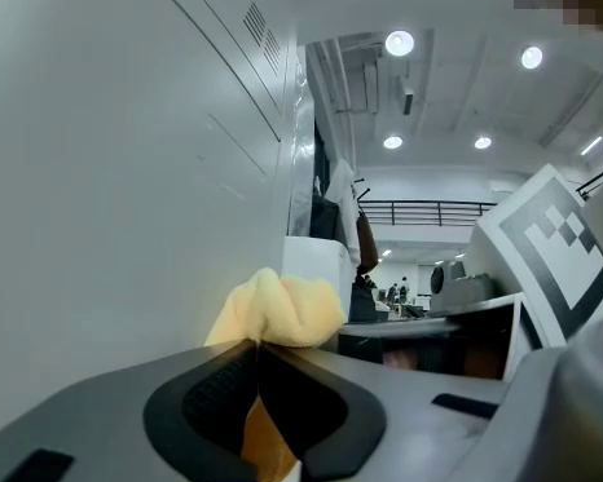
How much farther away does the spot at 370,136 sit than the spot at 196,253?
~482.0 centimeters
distance the spot at 368,105 and the spot at 196,253
~531.3 centimeters
From the camera, how far is the spot at 199,221?
~8.1 centimeters
does the spot at 416,291 sit further than 400 centimeters away from the lens
Reply YES or NO.
YES
the camera and the spot at 190,166 more than 20 centimeters apart? Reply YES or NO.
NO
how far away is the spot at 184,228 from the camera in this shot
~7.2 centimeters
